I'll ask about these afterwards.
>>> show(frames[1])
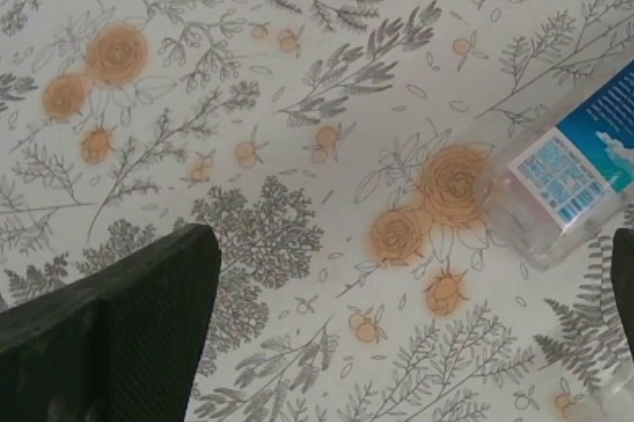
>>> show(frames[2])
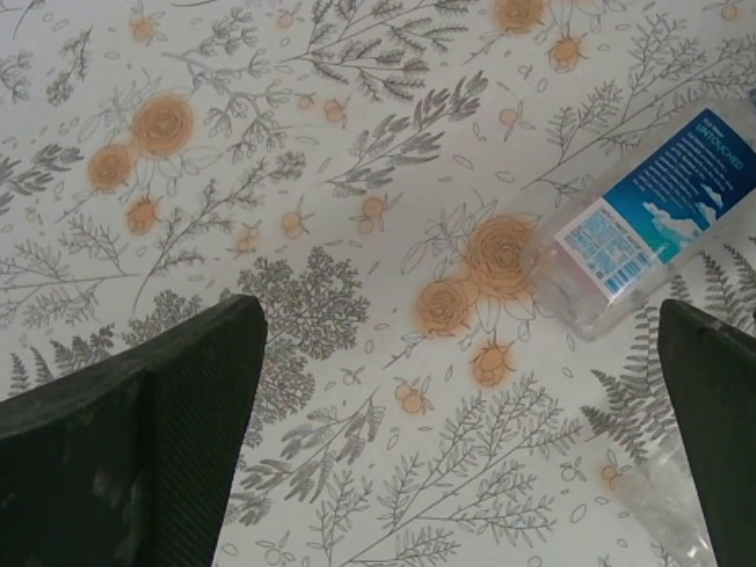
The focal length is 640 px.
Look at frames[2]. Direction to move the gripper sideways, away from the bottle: left.
